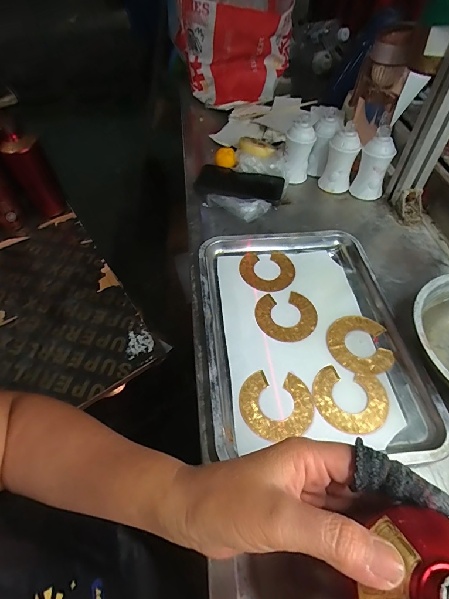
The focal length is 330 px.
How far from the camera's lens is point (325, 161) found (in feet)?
2.097

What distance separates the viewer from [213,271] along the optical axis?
0.497m

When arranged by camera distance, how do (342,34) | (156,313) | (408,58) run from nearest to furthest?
(408,58)
(342,34)
(156,313)

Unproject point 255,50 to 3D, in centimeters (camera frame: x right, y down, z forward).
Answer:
(7.3, -58.3, 77.0)

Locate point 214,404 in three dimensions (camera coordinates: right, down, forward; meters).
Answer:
(-0.011, 0.115, 0.362)

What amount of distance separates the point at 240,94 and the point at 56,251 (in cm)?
60.4

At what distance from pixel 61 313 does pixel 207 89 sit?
655 millimetres

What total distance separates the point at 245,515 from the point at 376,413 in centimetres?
25.6

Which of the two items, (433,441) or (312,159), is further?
(312,159)

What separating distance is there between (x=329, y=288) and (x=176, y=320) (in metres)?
1.105

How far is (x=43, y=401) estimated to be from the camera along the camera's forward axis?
31.0cm

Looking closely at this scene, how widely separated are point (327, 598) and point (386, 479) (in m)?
0.258

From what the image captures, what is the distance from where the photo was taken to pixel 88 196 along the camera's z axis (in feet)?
4.164

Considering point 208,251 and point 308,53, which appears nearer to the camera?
point 208,251

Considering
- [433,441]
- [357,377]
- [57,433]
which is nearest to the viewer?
[57,433]

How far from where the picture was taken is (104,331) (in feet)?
2.011

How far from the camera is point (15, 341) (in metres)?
0.607

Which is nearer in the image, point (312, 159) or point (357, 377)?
point (357, 377)

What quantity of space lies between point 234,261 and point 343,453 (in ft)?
1.151

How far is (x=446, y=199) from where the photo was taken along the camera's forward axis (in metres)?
0.657

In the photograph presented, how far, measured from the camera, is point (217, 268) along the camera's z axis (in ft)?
1.656

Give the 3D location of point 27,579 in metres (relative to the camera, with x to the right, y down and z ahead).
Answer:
(-0.131, 0.186, 0.218)

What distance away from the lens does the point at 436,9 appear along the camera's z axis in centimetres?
44.3
